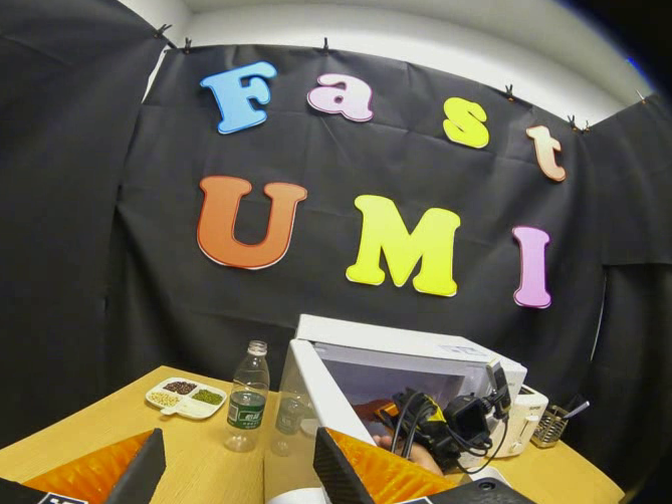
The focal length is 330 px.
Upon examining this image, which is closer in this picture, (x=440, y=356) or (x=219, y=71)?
(x=440, y=356)

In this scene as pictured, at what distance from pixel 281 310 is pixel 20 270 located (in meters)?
0.678

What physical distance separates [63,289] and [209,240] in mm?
420

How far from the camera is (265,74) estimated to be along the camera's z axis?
0.968 m

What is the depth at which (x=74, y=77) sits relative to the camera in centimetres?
53.3

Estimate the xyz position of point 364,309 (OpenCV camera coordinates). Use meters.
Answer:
(0.081, 0.176, 0.868)

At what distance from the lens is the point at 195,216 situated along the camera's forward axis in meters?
0.825

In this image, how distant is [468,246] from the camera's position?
36.81 inches

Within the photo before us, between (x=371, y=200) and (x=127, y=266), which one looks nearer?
(x=127, y=266)

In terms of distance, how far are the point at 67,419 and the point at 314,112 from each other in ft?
3.676

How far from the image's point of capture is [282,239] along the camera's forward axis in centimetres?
86.7

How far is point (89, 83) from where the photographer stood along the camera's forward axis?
584 mm

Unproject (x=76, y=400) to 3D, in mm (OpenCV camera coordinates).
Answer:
(-672, 440, 557)

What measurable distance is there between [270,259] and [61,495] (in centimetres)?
81.5

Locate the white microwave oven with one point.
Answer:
[406,370]

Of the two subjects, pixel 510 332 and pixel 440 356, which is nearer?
pixel 440 356

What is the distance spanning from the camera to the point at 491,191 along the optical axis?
38.88 inches

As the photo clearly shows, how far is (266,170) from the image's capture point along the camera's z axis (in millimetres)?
907
